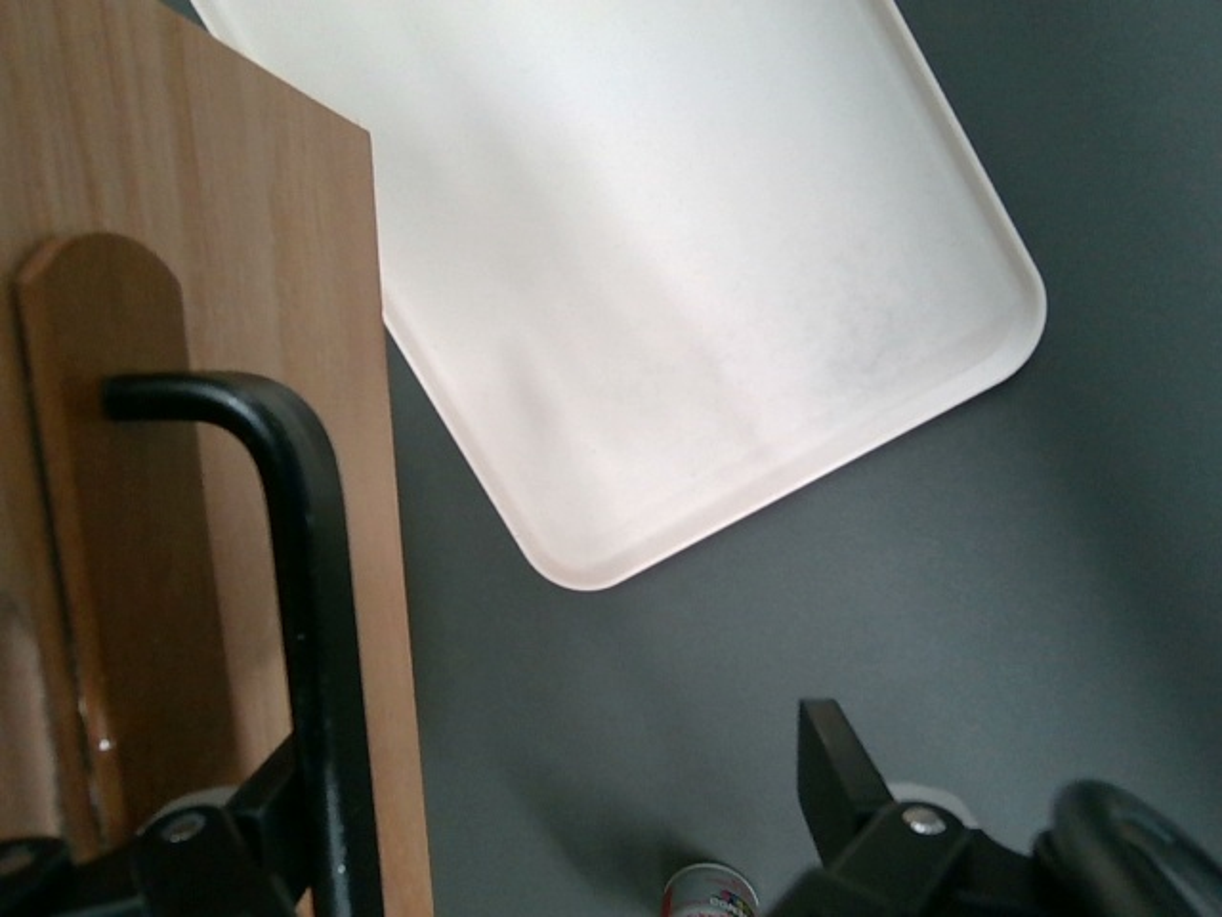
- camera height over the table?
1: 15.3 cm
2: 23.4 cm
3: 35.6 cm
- 3
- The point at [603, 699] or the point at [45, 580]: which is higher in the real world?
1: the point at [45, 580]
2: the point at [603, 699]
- 1
